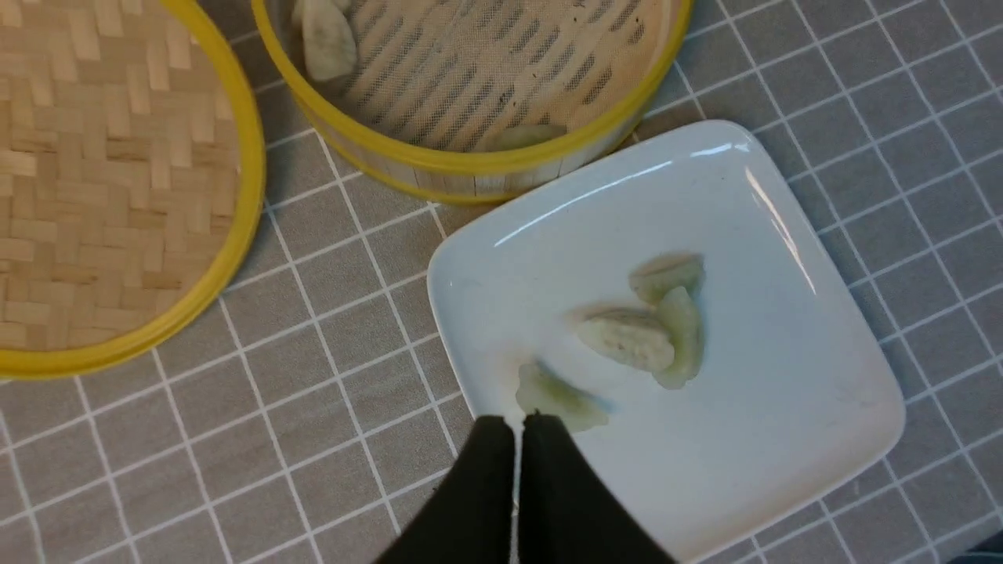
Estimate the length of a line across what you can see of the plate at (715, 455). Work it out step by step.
Real size ~ 24.1 cm
Opposite edges: (563, 178), (758, 529)
Apparent size = sqrt((758 - 563)**2 + (529 - 178)**2) = 402 px
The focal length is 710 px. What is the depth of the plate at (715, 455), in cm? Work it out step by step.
Distance from the camera = focal length * real size / apparent size = 710 * 24.1 / 402 = 42.6 cm
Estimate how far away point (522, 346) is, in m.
0.437
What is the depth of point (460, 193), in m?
0.433
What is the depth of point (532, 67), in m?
0.450
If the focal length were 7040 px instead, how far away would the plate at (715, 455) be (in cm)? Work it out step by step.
Distance from the camera = focal length * real size / apparent size = 7040 * 24.1 / 402 = 422.0 cm
